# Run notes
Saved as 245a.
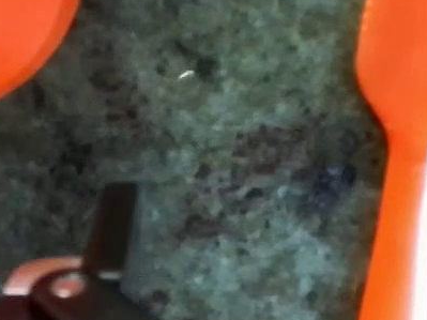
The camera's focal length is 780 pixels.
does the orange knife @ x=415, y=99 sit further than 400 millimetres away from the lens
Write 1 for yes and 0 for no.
0
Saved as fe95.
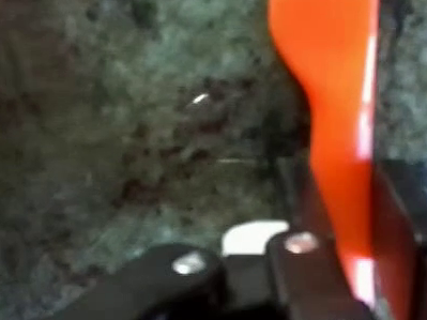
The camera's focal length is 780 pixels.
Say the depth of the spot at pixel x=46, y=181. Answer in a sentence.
The distance from the camera to the spot at pixel x=46, y=181 is 172 millimetres.
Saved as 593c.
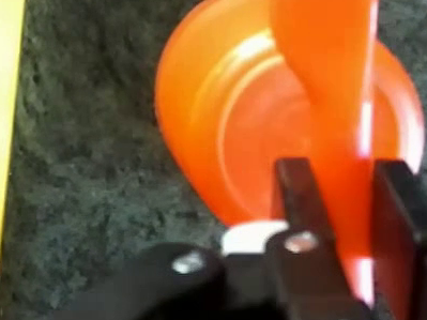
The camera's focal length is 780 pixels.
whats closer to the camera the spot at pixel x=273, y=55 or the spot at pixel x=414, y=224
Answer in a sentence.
Measured from the camera, the closer of the spot at pixel x=273, y=55 and the spot at pixel x=414, y=224 is the spot at pixel x=414, y=224.
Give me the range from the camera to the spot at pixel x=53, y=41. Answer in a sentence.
In this image, the depth of the spot at pixel x=53, y=41 is roughly 261 millimetres.
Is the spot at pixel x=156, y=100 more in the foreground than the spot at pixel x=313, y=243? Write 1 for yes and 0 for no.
0
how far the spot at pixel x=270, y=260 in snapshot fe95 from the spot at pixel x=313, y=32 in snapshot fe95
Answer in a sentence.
The distance from the spot at pixel x=270, y=260 in snapshot fe95 to the spot at pixel x=313, y=32 in snapshot fe95 is 54 millimetres.
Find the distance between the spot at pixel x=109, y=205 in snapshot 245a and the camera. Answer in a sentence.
Judging by eye, the spot at pixel x=109, y=205 in snapshot 245a is 144 millimetres from the camera.
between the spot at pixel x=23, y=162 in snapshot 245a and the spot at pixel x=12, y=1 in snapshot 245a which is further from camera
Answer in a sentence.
Comparing the spot at pixel x=12, y=1 in snapshot 245a and the spot at pixel x=23, y=162 in snapshot 245a, the more distant object is the spot at pixel x=23, y=162 in snapshot 245a.
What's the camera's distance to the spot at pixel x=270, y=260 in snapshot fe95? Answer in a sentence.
The distance from the camera to the spot at pixel x=270, y=260 in snapshot fe95 is 125 millimetres.
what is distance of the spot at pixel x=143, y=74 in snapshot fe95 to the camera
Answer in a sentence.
From where the picture was taken, the spot at pixel x=143, y=74 in snapshot fe95 is about 168 millimetres away.
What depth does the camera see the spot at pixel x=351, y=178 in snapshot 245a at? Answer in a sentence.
Judging by eye, the spot at pixel x=351, y=178 in snapshot 245a is 194 millimetres from the camera.
